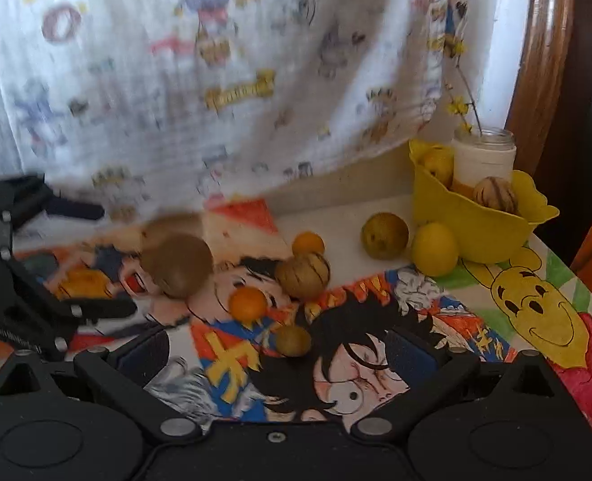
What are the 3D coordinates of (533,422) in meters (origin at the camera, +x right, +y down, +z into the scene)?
(0.049, 0.036, 0.048)

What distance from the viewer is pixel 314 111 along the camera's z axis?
0.34m

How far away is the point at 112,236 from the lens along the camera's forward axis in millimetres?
340

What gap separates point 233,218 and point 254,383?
0.674 ft

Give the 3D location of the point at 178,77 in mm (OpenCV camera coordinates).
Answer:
(-96, -137, 245)

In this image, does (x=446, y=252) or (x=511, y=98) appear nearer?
(x=446, y=252)

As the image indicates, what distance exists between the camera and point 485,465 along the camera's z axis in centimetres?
4.1

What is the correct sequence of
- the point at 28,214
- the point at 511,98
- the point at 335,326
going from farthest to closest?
the point at 511,98 → the point at 335,326 → the point at 28,214

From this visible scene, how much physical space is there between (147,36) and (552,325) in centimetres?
51.1

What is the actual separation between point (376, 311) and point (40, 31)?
387 mm

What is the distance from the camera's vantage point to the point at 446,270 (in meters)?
0.34

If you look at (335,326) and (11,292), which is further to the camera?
(335,326)

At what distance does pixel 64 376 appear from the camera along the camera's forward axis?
6.6cm

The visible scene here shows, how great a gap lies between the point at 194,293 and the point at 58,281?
147mm

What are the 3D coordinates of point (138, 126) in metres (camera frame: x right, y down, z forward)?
(-0.134, -0.099, 0.254)

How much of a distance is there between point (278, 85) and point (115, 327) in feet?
0.87

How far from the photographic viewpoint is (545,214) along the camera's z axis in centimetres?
33.4

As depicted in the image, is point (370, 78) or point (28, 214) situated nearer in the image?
point (28, 214)

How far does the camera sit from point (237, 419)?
207 mm

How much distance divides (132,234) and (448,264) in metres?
0.35

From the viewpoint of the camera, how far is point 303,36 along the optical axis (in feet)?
0.89

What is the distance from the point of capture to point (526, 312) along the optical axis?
1.068ft

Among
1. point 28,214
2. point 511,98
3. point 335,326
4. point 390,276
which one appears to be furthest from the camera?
point 511,98
